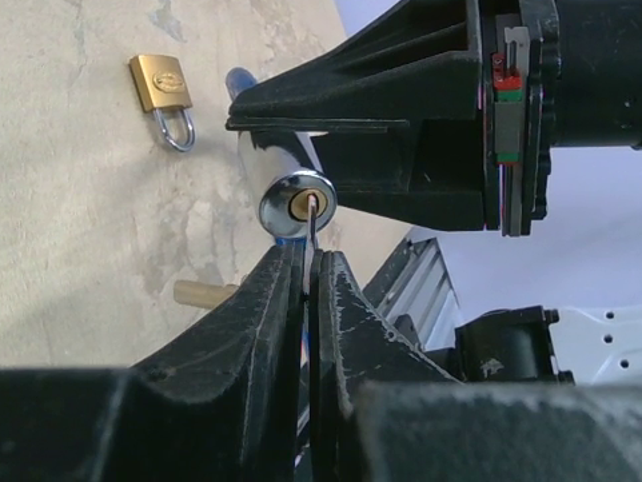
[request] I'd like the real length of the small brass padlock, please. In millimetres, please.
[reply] About 58 mm
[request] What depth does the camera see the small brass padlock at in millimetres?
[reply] About 324 mm
